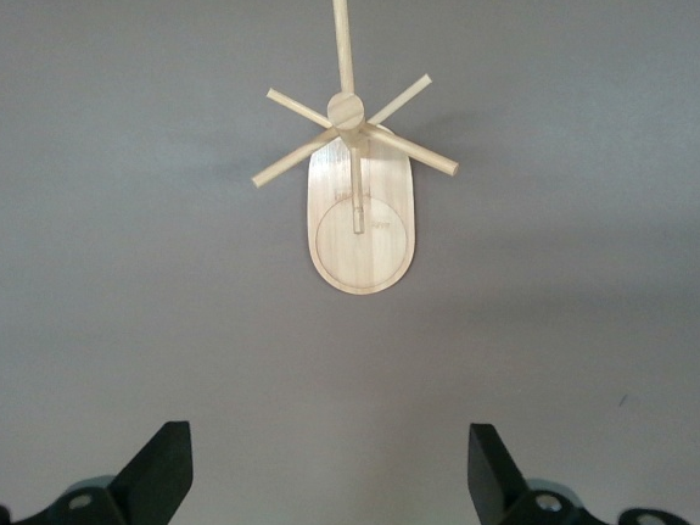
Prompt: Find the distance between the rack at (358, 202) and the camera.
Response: 60.2 centimeters.

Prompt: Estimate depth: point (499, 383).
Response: 64.2 centimeters.

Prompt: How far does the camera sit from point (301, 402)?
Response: 66.0 centimeters.

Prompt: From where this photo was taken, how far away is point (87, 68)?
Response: 60.6 centimeters.

